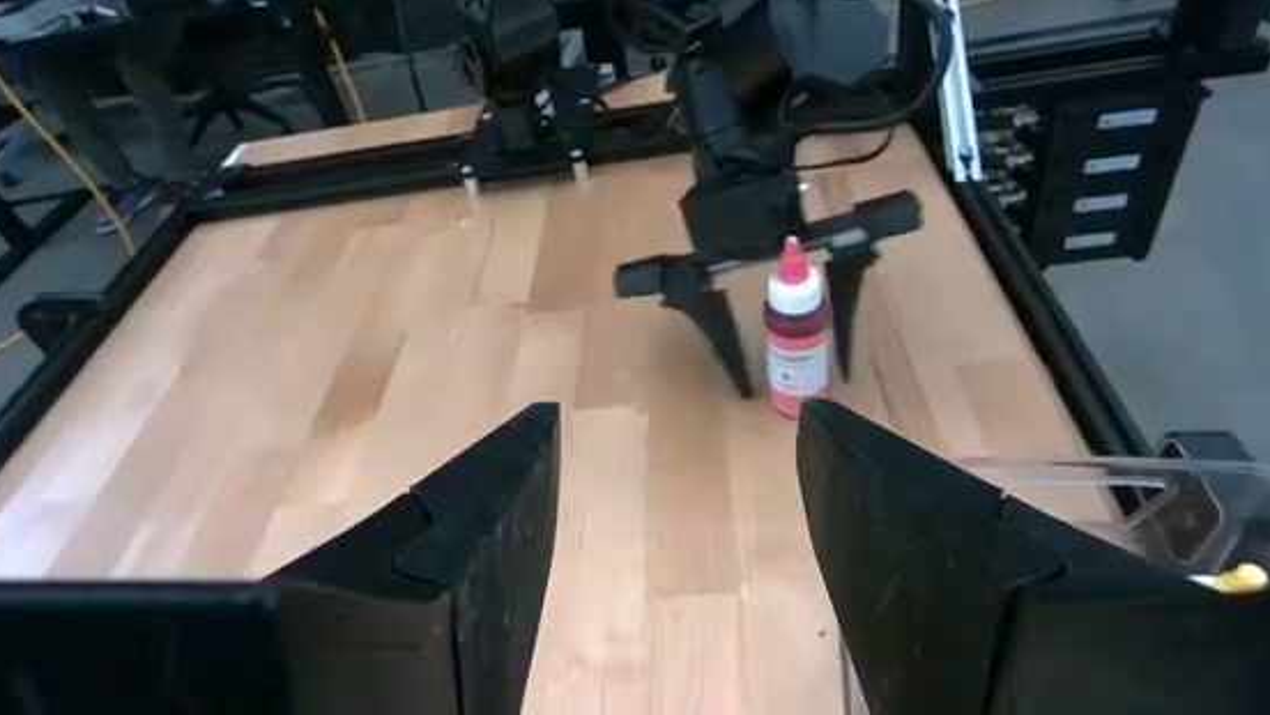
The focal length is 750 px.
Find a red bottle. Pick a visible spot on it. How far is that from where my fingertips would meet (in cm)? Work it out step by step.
Where the fingertips would meet: at (688, 439), depth: about 11.0 cm
Red bottle: at (799, 313), depth: about 39.0 cm
Ahead = object depth - fingertip depth = 39.0 - 11.0 = 28.0 cm
Right of the fingertips: about 8.4 cm
Down from the fingertips: about -1.7 cm
Total distance = sqrt(ahead^2 + right^2 + down^2) = sqrt(28.0^2 + 8.4^2 + (-1.7)^2) = 29.3 cm
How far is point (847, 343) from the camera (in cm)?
43.9
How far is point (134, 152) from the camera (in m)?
2.819
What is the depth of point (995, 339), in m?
0.463
